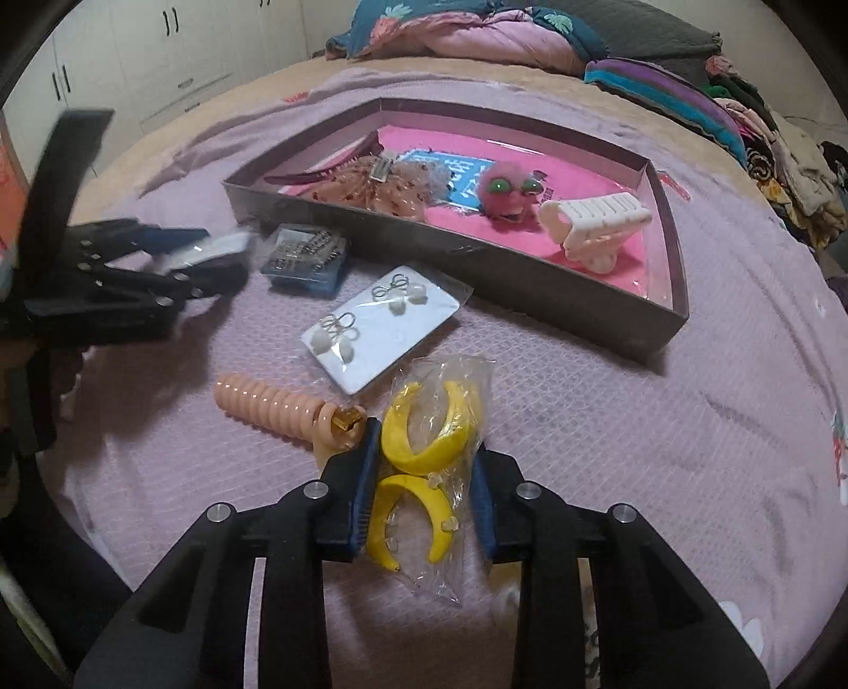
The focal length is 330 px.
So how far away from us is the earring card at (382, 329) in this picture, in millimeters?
134mm

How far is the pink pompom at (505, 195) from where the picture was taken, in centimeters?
18.0cm

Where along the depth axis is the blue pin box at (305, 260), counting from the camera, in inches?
6.2in

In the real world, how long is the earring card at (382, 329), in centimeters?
6.2cm

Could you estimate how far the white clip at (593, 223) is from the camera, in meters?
0.146m

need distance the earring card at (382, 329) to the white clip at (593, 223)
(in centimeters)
12.2cm

